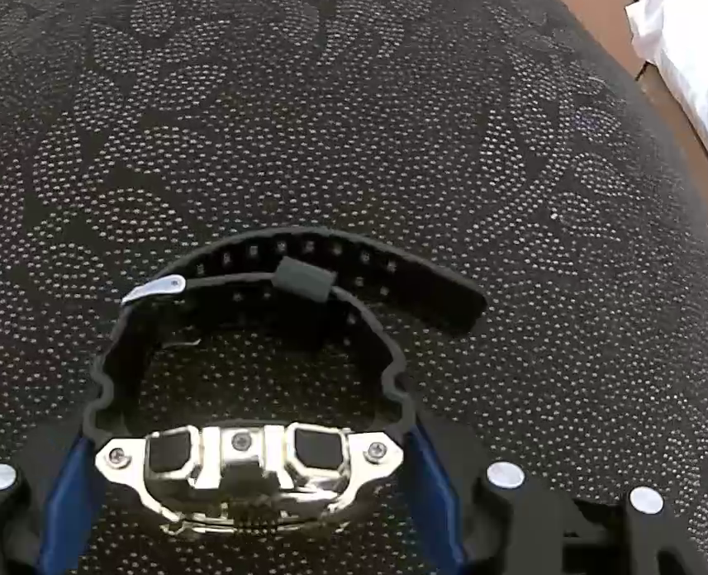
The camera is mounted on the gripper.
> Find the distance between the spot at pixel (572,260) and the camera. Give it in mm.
153 mm
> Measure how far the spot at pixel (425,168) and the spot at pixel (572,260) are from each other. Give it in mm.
56 mm
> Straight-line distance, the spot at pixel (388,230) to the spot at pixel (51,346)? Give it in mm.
99 mm
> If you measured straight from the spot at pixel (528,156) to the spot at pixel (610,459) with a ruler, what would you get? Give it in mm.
102 mm
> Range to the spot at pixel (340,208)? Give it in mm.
144 mm
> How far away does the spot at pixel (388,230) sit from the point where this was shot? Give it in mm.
145 mm
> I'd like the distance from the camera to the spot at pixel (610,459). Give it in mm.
135 mm
